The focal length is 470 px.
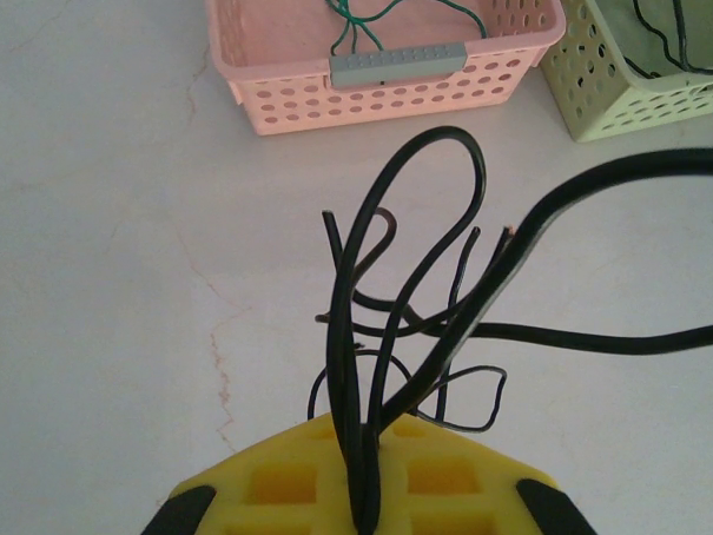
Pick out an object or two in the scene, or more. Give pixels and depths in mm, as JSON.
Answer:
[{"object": "pink basket", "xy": [382, 97], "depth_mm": 306}]

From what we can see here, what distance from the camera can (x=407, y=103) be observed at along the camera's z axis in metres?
0.32

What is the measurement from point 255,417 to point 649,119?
34.1 cm

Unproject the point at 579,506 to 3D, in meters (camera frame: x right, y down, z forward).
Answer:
(0.135, 0.144, 0.279)

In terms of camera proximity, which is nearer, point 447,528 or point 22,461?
point 447,528

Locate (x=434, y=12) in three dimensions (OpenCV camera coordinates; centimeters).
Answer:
(6.2, -20.4, 36.4)

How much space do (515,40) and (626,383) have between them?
0.740 ft

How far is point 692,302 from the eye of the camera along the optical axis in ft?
1.02

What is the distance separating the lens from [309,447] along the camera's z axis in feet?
0.25

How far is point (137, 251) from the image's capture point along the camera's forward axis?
316 mm

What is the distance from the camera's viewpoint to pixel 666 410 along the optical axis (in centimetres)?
29.3

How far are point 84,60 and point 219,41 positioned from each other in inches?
6.37

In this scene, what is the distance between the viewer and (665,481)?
0.928 feet

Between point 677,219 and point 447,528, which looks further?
point 677,219

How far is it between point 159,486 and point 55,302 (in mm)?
138

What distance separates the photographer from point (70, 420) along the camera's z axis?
287 mm

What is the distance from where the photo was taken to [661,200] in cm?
33.1

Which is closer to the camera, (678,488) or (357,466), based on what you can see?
(357,466)
